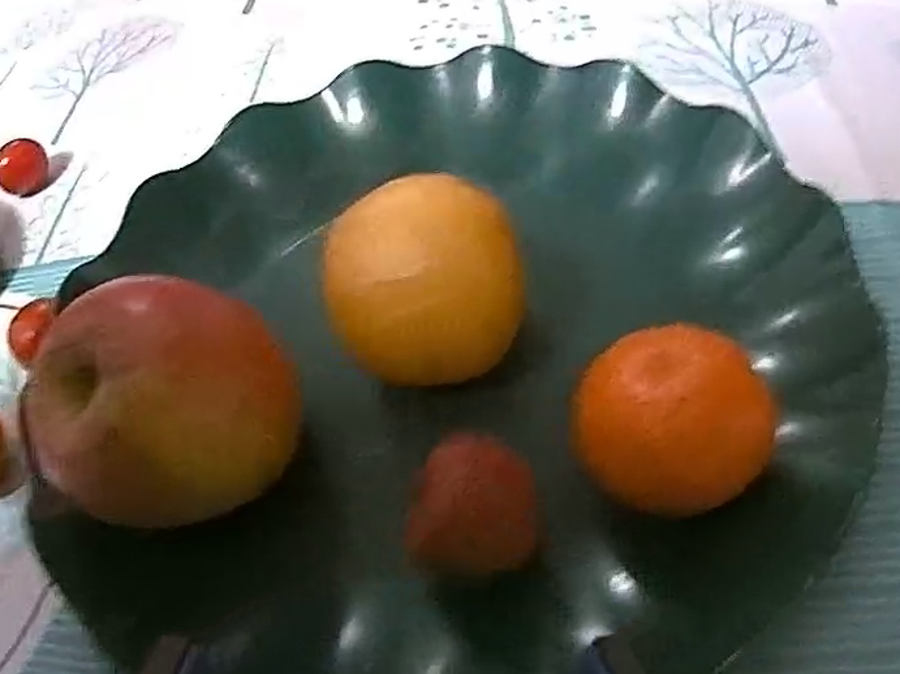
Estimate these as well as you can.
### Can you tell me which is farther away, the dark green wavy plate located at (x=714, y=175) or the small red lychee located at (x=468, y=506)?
the dark green wavy plate

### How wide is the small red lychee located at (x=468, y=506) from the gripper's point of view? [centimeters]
2.7 centimeters

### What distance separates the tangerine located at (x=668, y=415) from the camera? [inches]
6.3 inches

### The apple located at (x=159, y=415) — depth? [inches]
6.6 inches

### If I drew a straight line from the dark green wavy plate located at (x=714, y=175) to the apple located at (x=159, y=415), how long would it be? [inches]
7.0 inches

